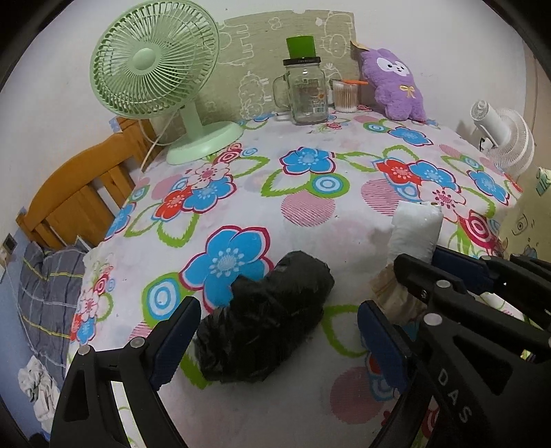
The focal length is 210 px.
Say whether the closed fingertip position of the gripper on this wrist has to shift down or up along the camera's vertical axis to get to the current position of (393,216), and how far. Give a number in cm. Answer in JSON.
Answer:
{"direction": "up", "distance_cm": 5.0}

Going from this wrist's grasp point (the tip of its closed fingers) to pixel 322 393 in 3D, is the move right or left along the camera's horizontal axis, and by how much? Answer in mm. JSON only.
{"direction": "right", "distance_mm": 27}

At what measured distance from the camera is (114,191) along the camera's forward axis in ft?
1.642

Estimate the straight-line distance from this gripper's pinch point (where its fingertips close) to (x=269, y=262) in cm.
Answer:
4.4

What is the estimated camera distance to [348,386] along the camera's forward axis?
0.328 ft

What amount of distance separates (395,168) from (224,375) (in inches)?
10.97

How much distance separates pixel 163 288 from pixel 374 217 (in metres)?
0.205

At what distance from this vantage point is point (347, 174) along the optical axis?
0.235 meters

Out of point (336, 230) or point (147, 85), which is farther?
point (147, 85)

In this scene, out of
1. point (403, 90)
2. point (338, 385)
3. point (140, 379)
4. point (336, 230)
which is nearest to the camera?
point (140, 379)

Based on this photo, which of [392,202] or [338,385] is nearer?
[338,385]

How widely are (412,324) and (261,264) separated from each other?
0.125 metres

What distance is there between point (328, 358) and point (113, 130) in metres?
0.668

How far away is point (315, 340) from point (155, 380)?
0.322 feet

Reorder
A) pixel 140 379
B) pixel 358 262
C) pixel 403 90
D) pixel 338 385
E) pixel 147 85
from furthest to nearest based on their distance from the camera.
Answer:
pixel 403 90 → pixel 147 85 → pixel 358 262 → pixel 338 385 → pixel 140 379

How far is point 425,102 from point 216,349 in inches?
30.88

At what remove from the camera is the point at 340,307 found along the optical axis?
13.6 centimetres

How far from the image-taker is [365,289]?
140 millimetres

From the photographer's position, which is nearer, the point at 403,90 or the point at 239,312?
the point at 239,312

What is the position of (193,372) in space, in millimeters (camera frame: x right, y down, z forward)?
(-58, 91, 119)

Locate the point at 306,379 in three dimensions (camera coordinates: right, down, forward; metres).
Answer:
(0.018, 0.084, 0.108)

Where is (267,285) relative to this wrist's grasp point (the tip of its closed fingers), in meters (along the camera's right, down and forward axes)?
(-0.005, -0.011, -0.018)

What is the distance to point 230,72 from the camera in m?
0.376

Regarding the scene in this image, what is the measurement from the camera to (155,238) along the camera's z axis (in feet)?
0.715

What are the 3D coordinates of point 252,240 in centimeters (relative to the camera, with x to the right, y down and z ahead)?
(-2.3, -0.1, 19.1)

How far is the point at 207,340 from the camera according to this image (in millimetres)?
109

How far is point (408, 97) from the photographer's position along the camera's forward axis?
31.7cm
